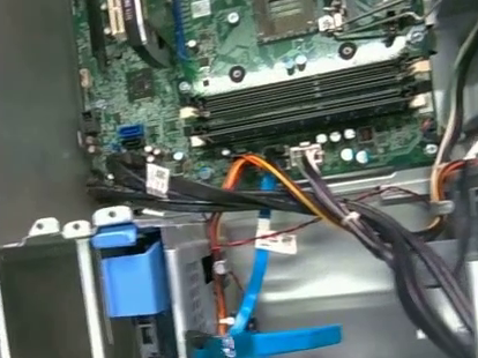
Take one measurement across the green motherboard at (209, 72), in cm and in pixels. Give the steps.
Actual span ≈ 24.1 cm
Edges: (80, 72), (428, 72)
Apparent span = 428 - 80 = 348 px
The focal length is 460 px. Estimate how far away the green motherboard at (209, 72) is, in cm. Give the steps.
Depth = focal length · actual span / apparent span = 460 · 24.1 / 348 = 31.9 cm
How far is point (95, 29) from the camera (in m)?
0.337
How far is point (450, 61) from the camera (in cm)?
29.5
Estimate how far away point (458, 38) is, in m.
0.294
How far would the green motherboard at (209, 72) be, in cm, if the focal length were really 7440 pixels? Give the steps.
Depth = focal length · actual span / apparent span = 7440 · 24.1 / 348 = 515.2 cm
